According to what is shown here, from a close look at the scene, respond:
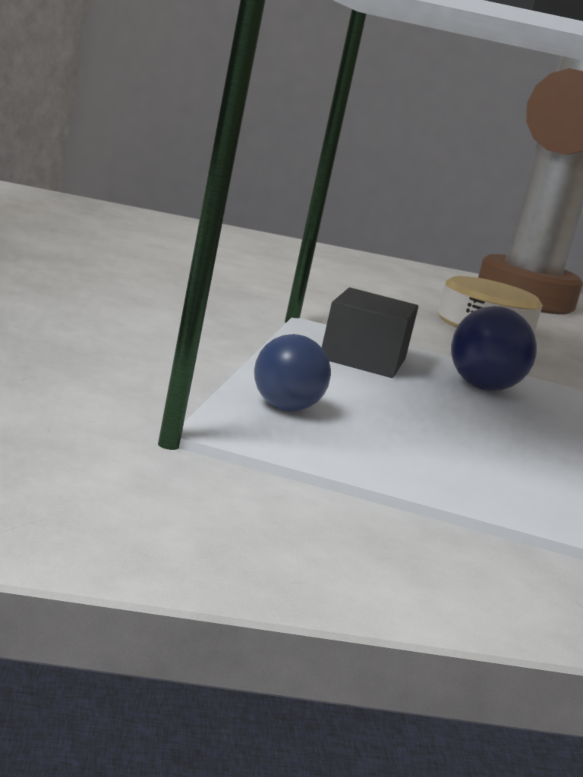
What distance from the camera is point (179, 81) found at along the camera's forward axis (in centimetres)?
468.0

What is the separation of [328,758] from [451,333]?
1.198 m

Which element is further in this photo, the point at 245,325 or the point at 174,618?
the point at 245,325

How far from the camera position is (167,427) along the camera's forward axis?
544 millimetres

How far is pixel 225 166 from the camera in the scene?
0.506 meters

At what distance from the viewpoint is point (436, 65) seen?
4117 millimetres

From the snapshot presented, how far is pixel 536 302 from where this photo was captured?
0.942m

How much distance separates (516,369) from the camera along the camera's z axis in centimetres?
72.8

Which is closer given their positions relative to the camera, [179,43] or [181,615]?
[181,615]

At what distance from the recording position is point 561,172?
106.9cm

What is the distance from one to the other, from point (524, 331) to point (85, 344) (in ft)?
0.923

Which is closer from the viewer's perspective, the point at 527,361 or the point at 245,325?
the point at 527,361

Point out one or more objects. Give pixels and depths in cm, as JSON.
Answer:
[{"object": "block", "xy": [369, 331], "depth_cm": 72.8}]

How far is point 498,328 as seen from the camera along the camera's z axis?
0.723 meters

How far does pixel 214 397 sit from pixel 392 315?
16.0 centimetres

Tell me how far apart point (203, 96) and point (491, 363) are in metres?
4.117

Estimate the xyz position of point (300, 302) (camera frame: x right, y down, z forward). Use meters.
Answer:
(0.007, -0.064, 0.831)

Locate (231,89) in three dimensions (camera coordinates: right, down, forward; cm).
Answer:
(-2.6, -13.3, 49.6)
